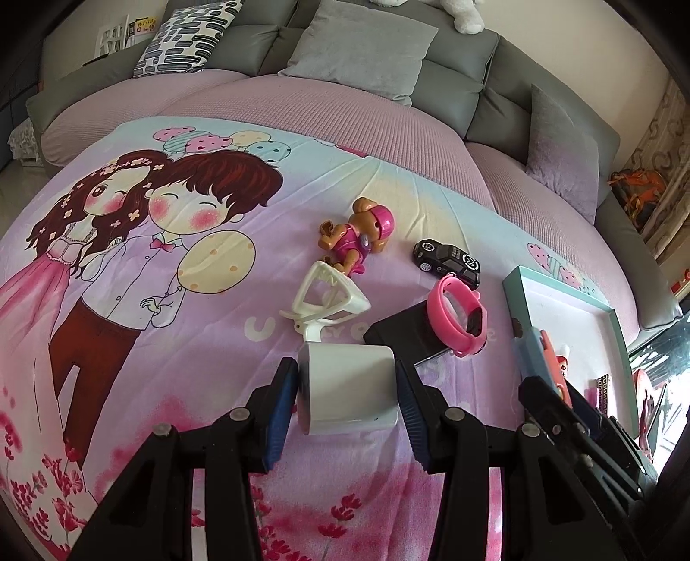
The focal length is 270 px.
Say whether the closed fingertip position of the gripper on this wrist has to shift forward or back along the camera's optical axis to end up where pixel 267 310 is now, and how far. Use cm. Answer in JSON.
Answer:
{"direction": "forward", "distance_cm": 4.9}

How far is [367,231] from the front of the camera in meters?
0.214

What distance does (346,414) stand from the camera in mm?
103

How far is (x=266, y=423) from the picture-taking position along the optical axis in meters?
0.074

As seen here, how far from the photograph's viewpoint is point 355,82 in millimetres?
563

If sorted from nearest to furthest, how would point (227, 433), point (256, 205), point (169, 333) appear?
point (227, 433)
point (169, 333)
point (256, 205)

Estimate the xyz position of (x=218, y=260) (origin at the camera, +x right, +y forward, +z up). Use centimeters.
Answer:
(-9.8, 19.1, 2.9)

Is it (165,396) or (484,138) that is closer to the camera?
(165,396)

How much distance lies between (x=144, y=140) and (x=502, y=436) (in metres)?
0.469

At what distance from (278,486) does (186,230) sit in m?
0.210

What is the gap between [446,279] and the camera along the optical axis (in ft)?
0.616

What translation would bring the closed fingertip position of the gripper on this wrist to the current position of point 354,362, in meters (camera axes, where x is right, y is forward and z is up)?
(0.005, -0.018, 0.007)

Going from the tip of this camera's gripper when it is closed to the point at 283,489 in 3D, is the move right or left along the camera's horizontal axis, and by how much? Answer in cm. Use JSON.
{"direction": "left", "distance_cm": 3.4}

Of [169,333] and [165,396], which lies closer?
[165,396]

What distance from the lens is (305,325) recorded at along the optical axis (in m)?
0.158

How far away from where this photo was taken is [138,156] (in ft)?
0.733

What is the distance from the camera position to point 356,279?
0.213 metres

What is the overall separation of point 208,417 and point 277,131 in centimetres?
37.9

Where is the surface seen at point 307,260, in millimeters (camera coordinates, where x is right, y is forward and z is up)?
(-29, 210, 29)

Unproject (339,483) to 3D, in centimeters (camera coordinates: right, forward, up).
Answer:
(-0.3, 12.9, -11.0)

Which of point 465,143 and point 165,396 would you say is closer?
point 165,396

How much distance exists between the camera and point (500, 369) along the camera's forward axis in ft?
0.661

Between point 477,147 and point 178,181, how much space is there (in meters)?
0.876

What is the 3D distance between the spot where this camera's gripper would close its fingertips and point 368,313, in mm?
76

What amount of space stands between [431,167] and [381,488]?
46.1 cm

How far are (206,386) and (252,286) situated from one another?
80 millimetres

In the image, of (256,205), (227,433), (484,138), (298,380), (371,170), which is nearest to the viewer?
(227,433)
